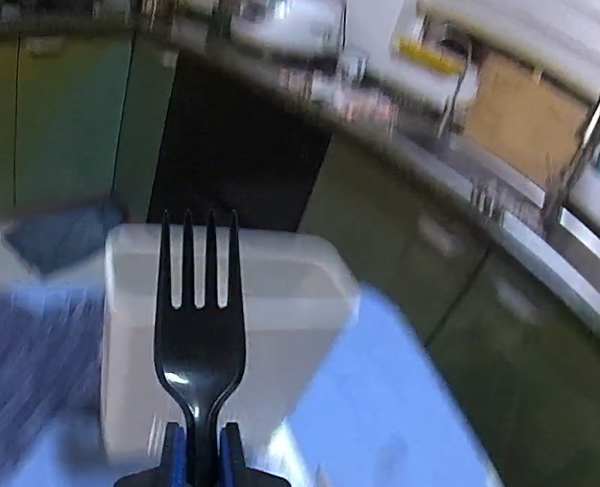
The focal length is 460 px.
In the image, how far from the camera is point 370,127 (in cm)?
97.1

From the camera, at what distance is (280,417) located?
0.326 metres

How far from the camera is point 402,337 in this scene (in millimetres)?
535

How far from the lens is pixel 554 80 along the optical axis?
1.183m

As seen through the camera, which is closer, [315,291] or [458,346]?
[315,291]

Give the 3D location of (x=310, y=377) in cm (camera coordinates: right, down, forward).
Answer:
(0.9, 8.9, 30.4)

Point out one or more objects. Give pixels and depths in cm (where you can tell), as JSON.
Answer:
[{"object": "white bin", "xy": [301, 313], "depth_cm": 25.2}, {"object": "black fork", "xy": [199, 313]}]

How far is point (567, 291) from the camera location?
680mm

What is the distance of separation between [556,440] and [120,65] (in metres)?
1.618

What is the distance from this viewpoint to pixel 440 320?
2.839ft

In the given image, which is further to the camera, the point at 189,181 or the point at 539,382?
the point at 189,181

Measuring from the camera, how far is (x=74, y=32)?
4.090 ft

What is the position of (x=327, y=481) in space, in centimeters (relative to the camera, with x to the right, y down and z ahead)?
(2.9, 18.9, 33.9)

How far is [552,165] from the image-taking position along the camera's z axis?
1.050 meters

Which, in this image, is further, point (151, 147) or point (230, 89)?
point (151, 147)

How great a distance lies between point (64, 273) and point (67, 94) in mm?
621

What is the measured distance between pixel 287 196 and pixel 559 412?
0.751 metres

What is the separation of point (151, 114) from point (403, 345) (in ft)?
3.987
